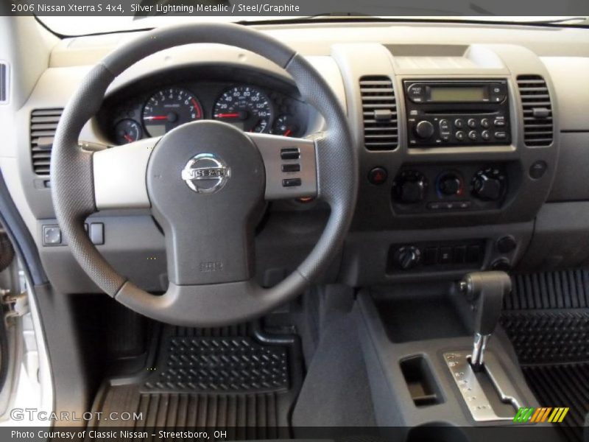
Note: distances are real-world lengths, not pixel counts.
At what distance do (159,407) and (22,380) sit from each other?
43cm

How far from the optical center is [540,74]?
1.20 m

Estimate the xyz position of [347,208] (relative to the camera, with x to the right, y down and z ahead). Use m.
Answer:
(0.10, -0.02, 0.98)

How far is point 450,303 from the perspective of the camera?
56.6 inches

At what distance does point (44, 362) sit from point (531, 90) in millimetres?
1433

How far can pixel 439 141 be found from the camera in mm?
1142

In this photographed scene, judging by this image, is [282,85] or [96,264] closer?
[96,264]

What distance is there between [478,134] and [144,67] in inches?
28.8

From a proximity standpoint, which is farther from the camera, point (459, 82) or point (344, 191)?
point (459, 82)

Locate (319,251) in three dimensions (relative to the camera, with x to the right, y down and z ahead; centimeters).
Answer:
(5, 6, 98)

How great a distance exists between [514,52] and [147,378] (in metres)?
1.34

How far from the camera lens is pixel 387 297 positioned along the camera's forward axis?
1450mm

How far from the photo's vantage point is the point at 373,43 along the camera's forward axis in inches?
51.4

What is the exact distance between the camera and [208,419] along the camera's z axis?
144 cm

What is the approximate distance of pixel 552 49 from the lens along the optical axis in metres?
1.44

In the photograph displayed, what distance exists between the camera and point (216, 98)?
115 centimetres

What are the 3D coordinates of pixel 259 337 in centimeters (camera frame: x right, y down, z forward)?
(-11, 38, 171)

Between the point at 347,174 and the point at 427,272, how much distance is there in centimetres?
50

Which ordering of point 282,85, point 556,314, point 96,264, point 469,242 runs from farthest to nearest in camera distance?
point 556,314, point 469,242, point 282,85, point 96,264

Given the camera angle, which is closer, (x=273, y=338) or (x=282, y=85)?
(x=282, y=85)

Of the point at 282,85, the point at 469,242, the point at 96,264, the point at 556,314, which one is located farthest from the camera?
the point at 556,314

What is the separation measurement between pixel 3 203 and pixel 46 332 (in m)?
0.39

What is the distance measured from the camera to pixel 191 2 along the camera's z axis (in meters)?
1.29
